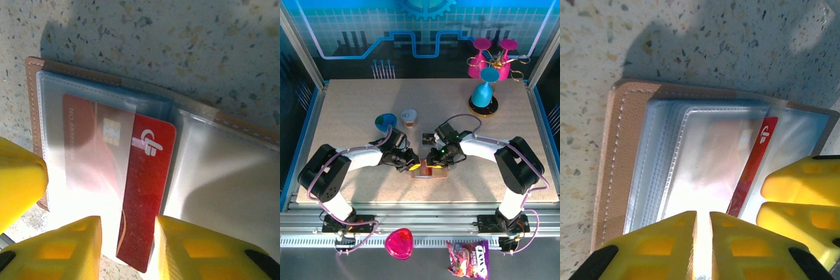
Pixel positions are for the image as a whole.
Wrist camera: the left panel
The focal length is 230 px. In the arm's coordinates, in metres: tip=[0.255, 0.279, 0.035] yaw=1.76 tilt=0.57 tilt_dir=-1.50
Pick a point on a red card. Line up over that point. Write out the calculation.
Red card: at (146, 169)
Where the gripper would land: (141, 211)
Gap right in the picture ≈ 0.001 m
Gap up in the picture ≈ 0.023 m
Picture right, in the arm's axes = (cos(yaw), sin(yaw)) = (cos(1.76), sin(1.76)) = (-0.188, 0.982)
Picture up, in the arm's axes = (-sin(yaw), cos(yaw)) = (-0.982, -0.188)
Move = gap right · picture right + gap up · picture up = 0.001 · (-0.188, 0.982) + 0.023 · (-0.982, -0.188) = (-0.023, -0.003) m
New position = tip + move = (0.255, 0.279) + (-0.023, -0.003) = (0.232, 0.276) m
Length of the move = √((-0.023)² + (-0.003)²) = 0.023 m
Lined up before moving (within 0.02 m)? 0.023 ≥ 0.02, so no
